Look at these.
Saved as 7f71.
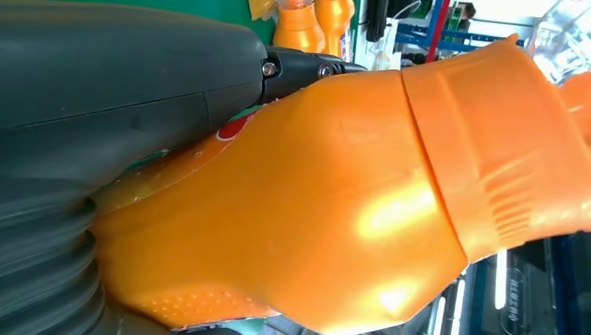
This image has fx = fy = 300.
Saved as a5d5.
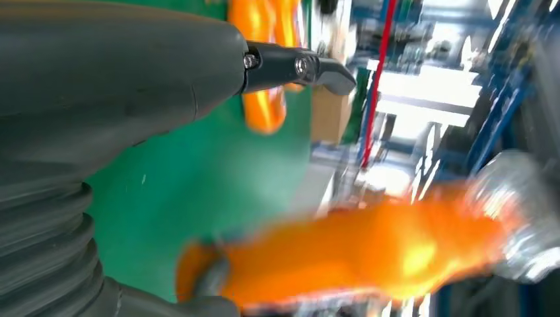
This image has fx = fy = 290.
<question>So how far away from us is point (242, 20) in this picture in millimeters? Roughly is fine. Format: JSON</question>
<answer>{"estimate_mm": 441}</answer>
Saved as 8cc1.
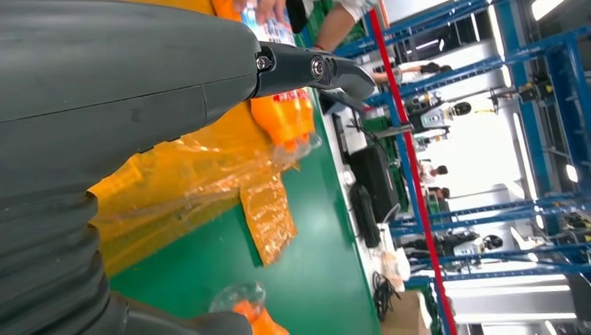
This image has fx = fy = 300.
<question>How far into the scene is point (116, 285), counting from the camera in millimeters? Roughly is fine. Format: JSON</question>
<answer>{"estimate_mm": 244}</answer>
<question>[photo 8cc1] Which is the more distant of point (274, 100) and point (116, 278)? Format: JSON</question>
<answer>{"estimate": "point (274, 100)"}</answer>
